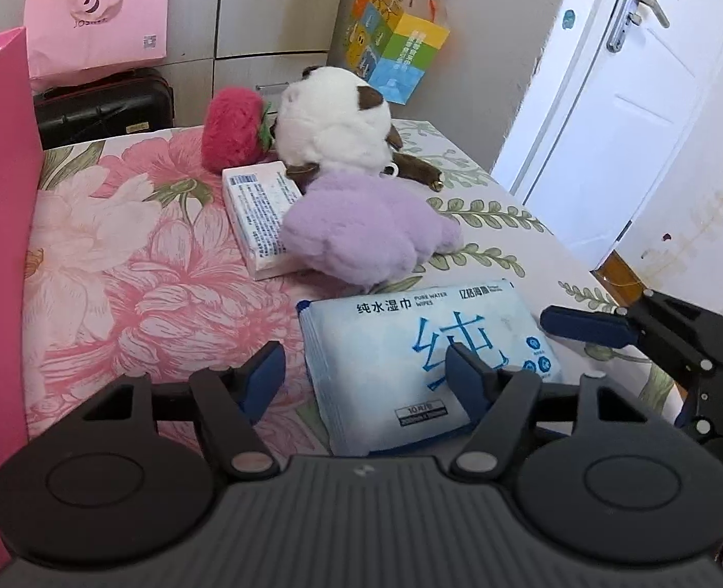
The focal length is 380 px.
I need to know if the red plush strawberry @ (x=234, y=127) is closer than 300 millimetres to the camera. yes
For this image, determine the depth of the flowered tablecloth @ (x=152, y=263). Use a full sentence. In this image, the depth of the flowered tablecloth @ (x=152, y=263) is roughly 181 millimetres.
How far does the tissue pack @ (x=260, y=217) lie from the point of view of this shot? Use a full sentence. In camera coordinates, the tissue pack @ (x=260, y=217) has a depth of 190 millimetres.
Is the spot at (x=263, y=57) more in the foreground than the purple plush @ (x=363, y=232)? no
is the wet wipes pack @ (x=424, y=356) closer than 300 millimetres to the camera yes
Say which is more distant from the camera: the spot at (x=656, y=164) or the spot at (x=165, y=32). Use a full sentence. Of the spot at (x=656, y=164) and the spot at (x=165, y=32), the one with the larger depth is the spot at (x=656, y=164).
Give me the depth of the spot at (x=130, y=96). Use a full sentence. The camera is separated from the spot at (x=130, y=96) by 556 millimetres.
